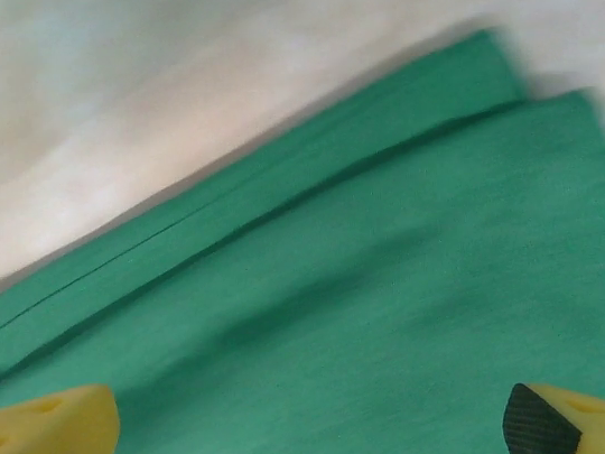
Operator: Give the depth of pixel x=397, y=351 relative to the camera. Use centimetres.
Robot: 16.9
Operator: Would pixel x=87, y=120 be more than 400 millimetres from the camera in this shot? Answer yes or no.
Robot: no
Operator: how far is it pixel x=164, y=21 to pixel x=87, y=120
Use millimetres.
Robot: 45
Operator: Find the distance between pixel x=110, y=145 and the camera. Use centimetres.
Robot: 16.5
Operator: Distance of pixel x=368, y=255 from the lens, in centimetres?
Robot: 16.4
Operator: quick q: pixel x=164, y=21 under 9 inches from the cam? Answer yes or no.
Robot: yes
